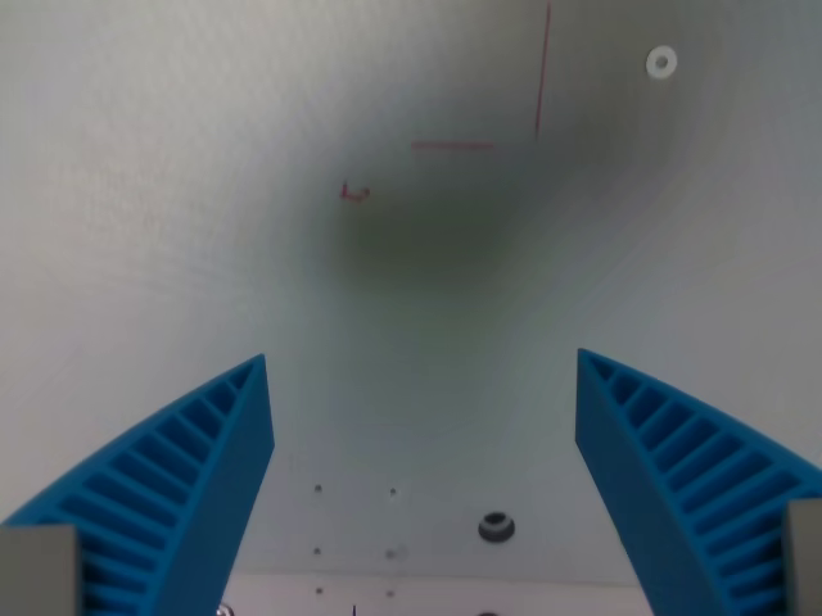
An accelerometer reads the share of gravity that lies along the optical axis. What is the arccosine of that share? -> Around 20°
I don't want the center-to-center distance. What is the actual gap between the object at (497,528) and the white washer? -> Around 20.6 cm
